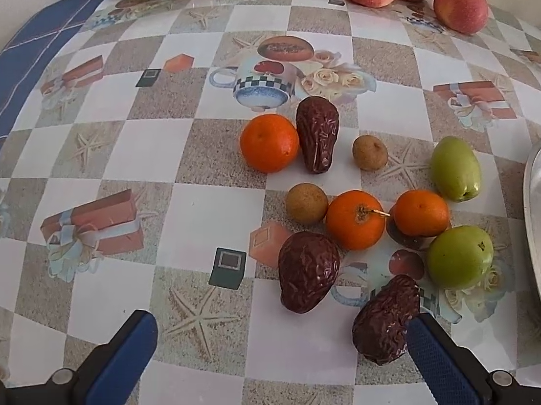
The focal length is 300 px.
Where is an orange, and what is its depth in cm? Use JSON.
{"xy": [270, 137], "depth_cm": 18.5}
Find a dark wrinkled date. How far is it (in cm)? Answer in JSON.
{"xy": [316, 113], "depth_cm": 19.1}
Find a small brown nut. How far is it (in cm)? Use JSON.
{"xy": [371, 155], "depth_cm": 19.4}
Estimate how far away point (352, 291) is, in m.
0.182
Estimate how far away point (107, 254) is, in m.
0.189
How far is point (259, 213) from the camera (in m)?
0.201
